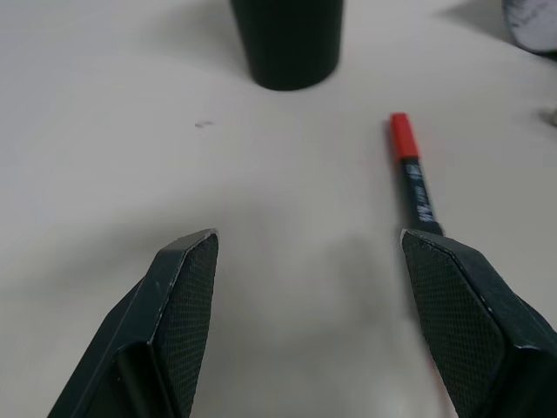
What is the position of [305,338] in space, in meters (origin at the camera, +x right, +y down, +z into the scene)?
(0.008, 0.042, 0.112)

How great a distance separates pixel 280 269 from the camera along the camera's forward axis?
12.9 cm

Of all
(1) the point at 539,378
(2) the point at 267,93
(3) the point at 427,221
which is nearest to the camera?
(1) the point at 539,378

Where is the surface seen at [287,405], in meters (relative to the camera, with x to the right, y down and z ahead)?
(0.003, 0.057, 0.100)

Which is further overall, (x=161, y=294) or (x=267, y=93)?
(x=267, y=93)

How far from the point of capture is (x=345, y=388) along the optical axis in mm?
103

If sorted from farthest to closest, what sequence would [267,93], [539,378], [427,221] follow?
1. [267,93]
2. [427,221]
3. [539,378]

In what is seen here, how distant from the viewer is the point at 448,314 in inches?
2.95

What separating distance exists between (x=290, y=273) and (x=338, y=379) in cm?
3.9

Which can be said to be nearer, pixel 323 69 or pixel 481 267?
pixel 481 267

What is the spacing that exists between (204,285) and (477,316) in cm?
6.0

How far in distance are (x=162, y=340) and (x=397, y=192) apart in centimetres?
11.7

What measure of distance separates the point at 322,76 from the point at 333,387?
0.167 m

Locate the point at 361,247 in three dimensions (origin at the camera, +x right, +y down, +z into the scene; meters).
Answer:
(0.032, 0.014, 0.133)

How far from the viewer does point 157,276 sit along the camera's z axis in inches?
2.73

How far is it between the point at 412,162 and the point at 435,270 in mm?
84

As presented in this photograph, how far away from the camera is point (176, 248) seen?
7.8cm

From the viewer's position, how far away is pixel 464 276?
0.070 metres

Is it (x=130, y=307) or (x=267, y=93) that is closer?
(x=130, y=307)

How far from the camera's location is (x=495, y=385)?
6.1 cm

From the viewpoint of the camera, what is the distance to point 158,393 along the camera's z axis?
62 mm

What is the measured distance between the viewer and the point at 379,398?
100mm

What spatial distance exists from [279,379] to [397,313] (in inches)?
1.72
